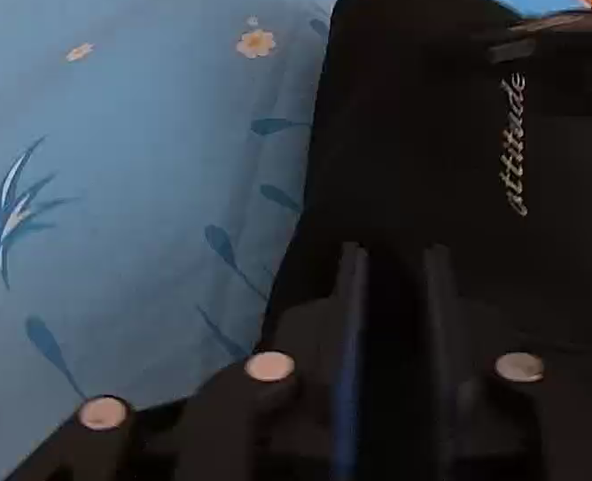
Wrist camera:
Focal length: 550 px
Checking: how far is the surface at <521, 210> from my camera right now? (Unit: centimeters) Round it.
Along the camera's viewing axis, the surface at <521, 210> is 16 cm out.
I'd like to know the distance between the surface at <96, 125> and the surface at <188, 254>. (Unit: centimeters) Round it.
A string stretched from the surface at <96, 125> to the surface at <188, 254> would measure 6 cm.
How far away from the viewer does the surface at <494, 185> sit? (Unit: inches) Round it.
From where the picture was taken, the surface at <494, 185> is about 6 in away.
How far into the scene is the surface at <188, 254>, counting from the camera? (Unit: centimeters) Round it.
The surface at <188, 254> lies at roughly 16 cm from the camera.
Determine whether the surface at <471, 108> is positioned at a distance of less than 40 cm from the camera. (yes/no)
yes
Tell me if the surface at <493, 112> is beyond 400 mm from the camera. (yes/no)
no
